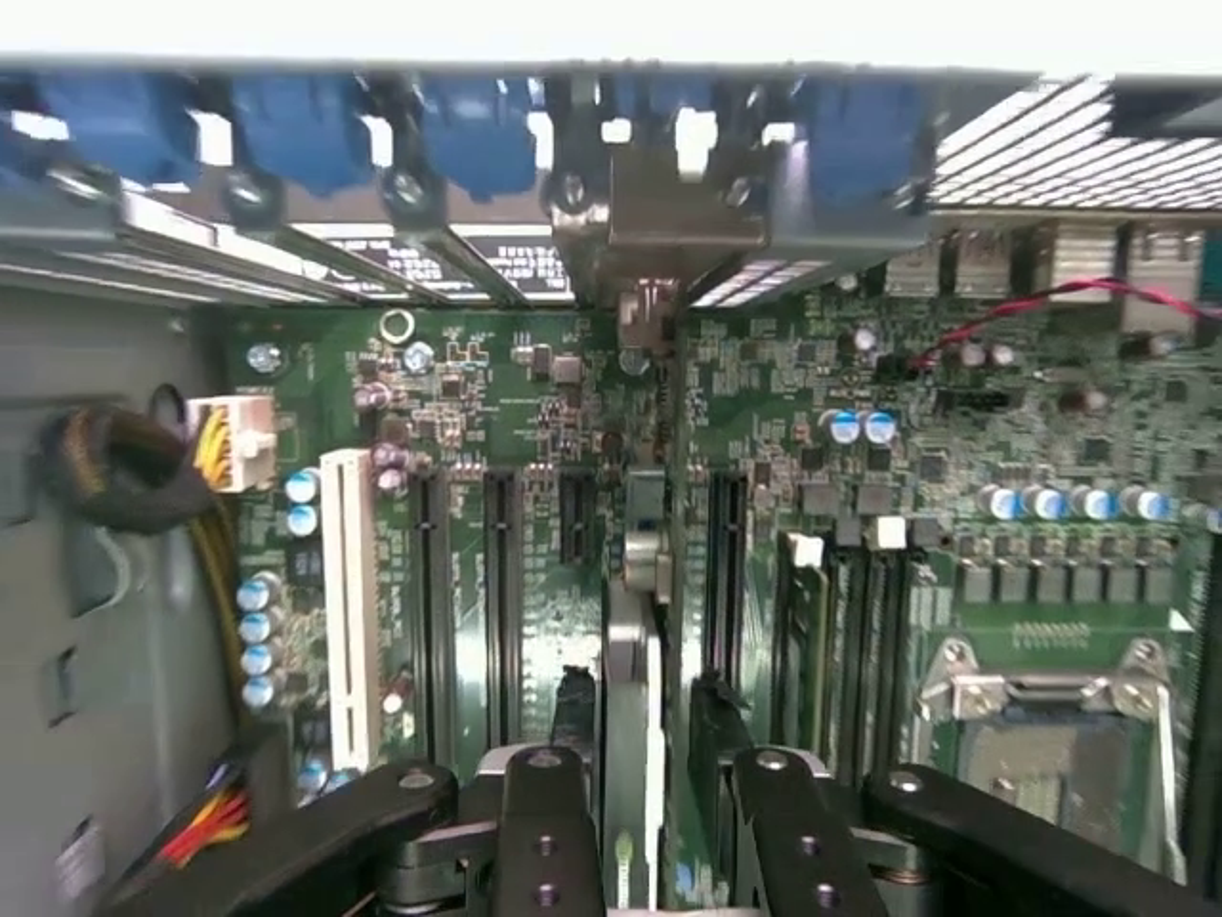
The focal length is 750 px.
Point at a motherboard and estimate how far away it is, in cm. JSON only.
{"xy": [940, 562], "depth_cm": 21.1}
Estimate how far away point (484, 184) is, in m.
0.087
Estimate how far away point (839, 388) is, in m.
0.205
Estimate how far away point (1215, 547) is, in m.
0.211
